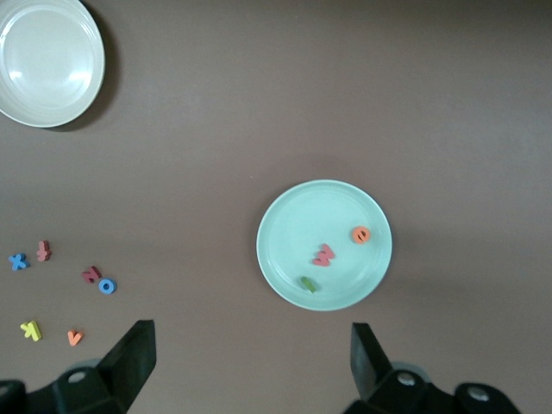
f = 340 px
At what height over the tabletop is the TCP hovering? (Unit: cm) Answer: ~35.4 cm.
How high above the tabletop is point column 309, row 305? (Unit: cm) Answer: ~2.0 cm.
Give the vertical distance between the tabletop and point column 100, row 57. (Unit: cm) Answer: ~1.9 cm.
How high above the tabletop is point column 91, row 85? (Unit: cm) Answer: ~1.6 cm.
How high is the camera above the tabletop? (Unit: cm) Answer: ~50.6 cm.
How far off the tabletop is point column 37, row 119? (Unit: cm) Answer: ~1.6 cm.
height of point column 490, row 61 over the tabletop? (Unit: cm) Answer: ~0.0 cm.
